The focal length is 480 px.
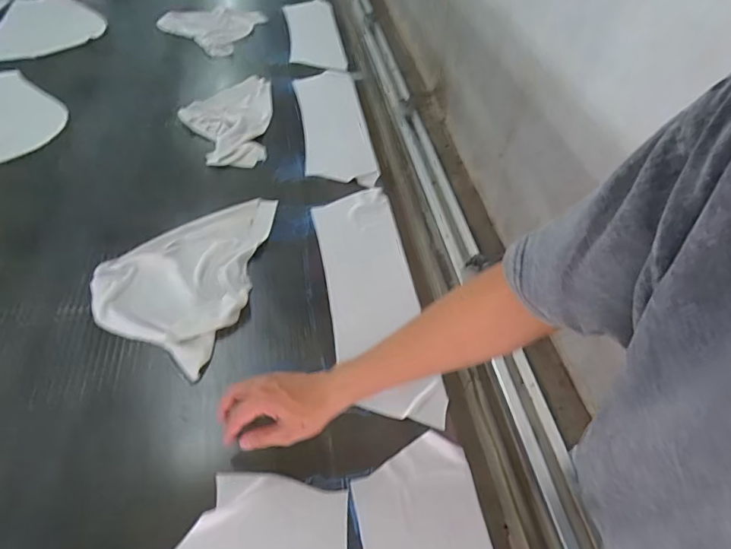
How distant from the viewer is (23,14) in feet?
4.356

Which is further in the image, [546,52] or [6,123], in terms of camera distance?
[546,52]

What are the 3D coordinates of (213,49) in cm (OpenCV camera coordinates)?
(-40.8, -60.3, 128.9)

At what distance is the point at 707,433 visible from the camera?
28.0 cm

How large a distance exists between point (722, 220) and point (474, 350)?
275mm

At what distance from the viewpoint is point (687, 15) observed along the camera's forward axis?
3.754 feet

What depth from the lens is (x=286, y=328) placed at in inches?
28.68

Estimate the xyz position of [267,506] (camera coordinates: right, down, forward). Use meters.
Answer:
(-0.111, 0.263, 0.546)

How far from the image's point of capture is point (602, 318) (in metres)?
0.384

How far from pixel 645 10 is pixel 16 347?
163.7cm

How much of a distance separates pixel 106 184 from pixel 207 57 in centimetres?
56.0

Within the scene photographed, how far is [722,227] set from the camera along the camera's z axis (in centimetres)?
25.7

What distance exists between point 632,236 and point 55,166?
3.040 ft

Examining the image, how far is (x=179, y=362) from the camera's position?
0.663m

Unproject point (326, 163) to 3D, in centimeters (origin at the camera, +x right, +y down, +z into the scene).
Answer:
(-10.5, -29.6, 129.2)

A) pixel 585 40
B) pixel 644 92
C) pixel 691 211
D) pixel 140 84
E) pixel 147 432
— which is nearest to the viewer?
pixel 691 211

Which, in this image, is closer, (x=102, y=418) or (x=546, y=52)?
(x=102, y=418)

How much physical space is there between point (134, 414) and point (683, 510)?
0.600 meters

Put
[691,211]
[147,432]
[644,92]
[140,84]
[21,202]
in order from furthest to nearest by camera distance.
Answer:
1. [644,92]
2. [140,84]
3. [21,202]
4. [147,432]
5. [691,211]

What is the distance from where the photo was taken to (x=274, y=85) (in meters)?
1.176

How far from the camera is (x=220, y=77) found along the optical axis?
1210mm

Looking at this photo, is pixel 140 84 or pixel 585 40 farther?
pixel 585 40

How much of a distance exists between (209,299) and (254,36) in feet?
3.291
